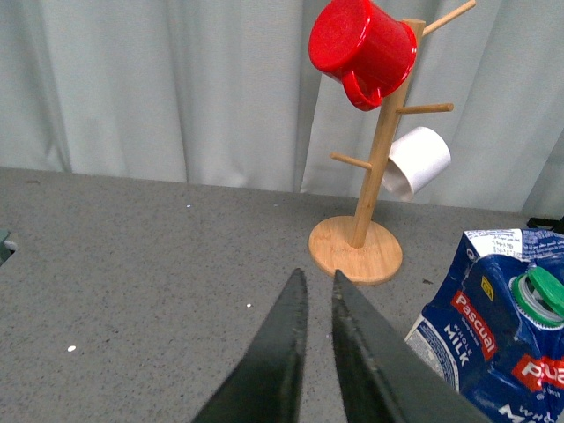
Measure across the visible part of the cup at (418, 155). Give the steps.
Real size ≈ 9.2 cm
Endpoints: (384, 187), (439, 136)
Size in the image = √((439 − 384)² + (187 − 136)²) = 75 px
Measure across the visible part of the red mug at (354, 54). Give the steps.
Real size ≈ 6.7 cm
Endpoints: (332, 77), (391, 17)
Size in the image = √((391 − 332)² + (77 − 17)²) = 84 px
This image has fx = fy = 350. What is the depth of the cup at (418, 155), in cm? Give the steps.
Depth = focal length × real size / size in the image = 350 × 9.2 / 75 = 42.9 cm
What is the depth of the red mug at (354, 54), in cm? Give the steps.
Depth = focal length × real size / size in the image = 350 × 6.7 / 84 = 27.9 cm
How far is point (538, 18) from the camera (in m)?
0.441
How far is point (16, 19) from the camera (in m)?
0.488
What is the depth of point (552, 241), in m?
0.217
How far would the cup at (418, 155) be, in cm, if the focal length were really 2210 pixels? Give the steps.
Depth = focal length × real size / size in the image = 2210 × 9.2 / 75 = 271.1 cm
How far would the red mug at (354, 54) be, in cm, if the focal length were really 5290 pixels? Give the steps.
Depth = focal length × real size / size in the image = 5290 × 6.7 / 84 = 421.9 cm
